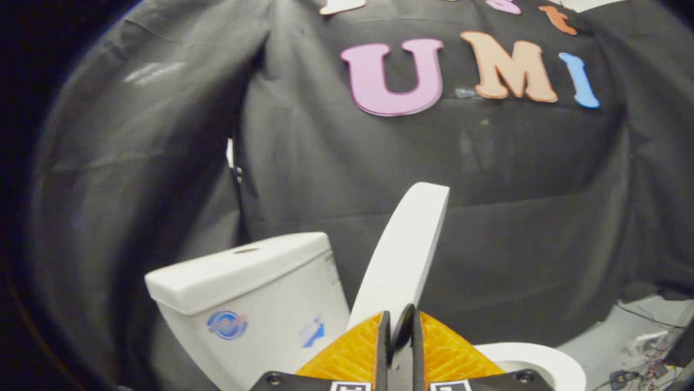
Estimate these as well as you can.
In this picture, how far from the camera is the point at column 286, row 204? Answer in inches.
26.3 inches.
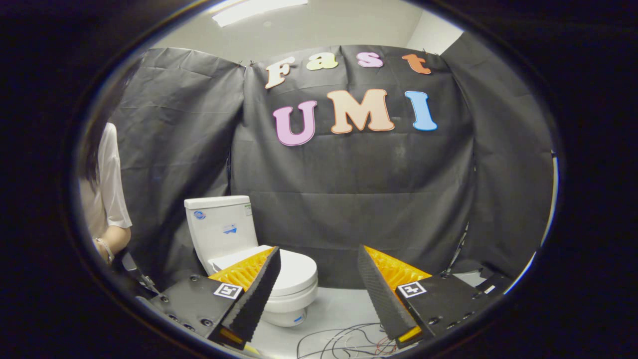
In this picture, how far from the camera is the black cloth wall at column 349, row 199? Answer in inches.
33.3 inches.
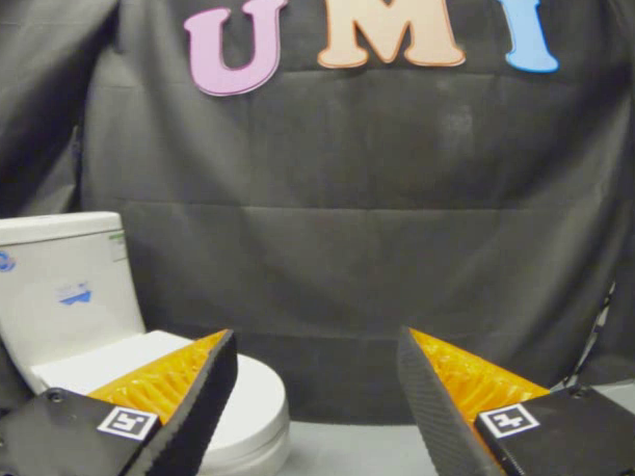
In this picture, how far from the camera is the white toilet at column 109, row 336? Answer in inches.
24.5 inches.
